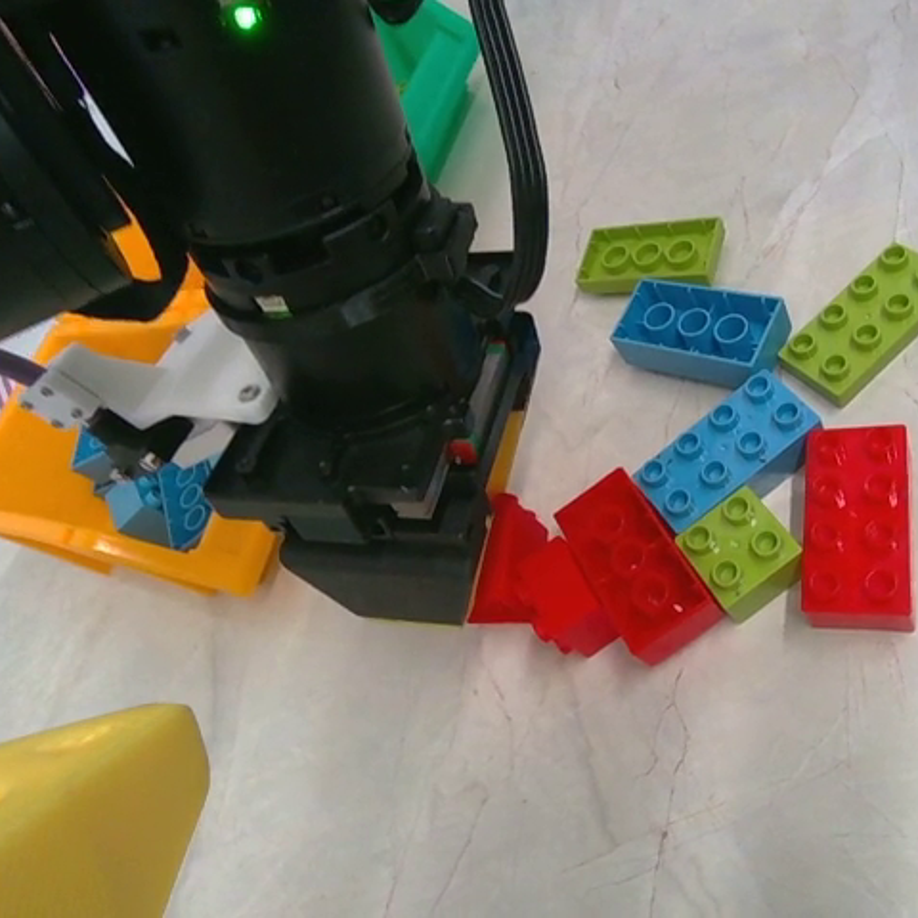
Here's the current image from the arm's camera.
If the photo were a map with north at the top, would the green two-by-four @ (x=871, y=320) be north of the red two-by-four @ (x=859, y=523)?
yes
Were the photo reflected across its vertical midline, where would the green two-by-four @ (x=871, y=320) end up, left or right?
left
